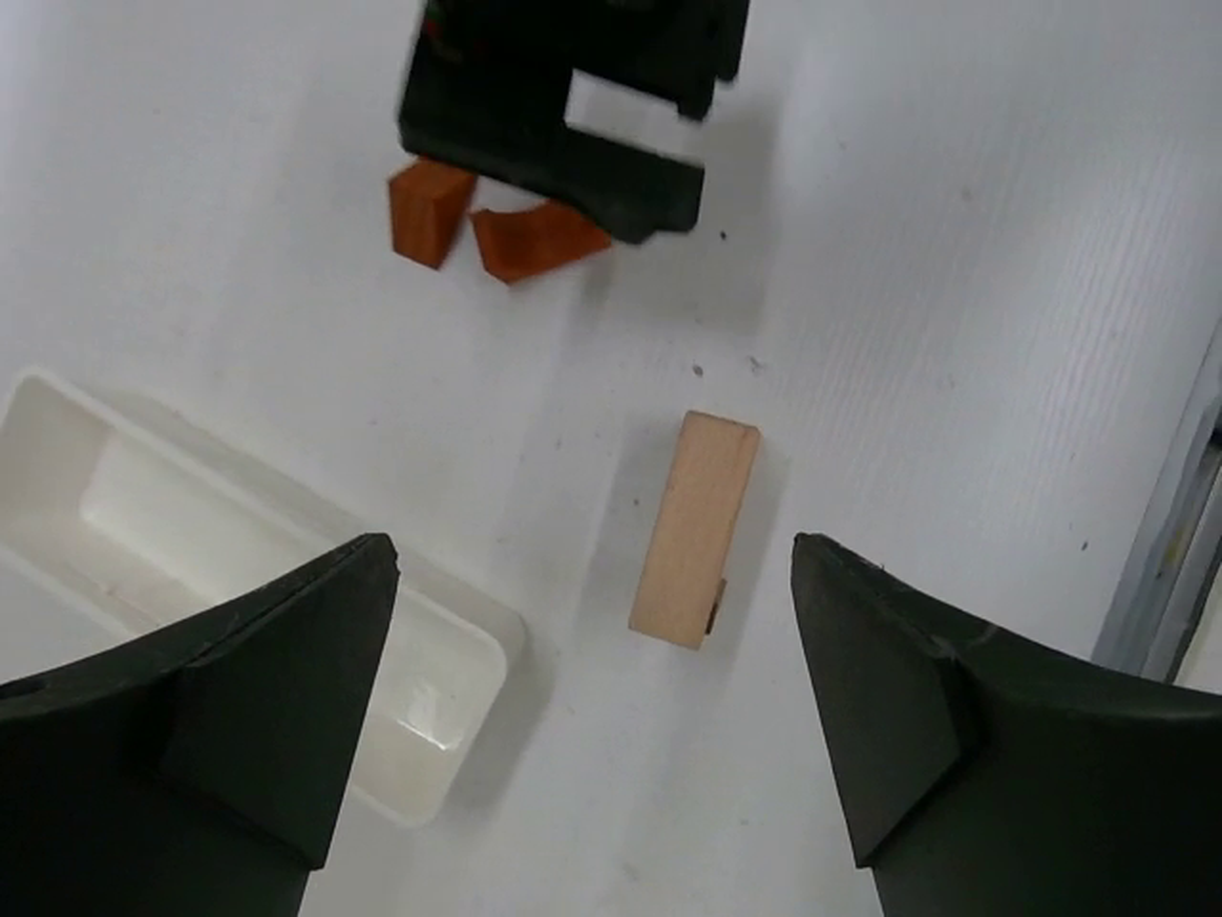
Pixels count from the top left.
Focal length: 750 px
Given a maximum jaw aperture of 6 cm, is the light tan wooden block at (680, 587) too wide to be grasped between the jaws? No
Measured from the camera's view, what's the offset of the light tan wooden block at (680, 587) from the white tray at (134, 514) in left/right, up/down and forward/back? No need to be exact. 30 cm to the right, then 2 cm down, then 13 cm back
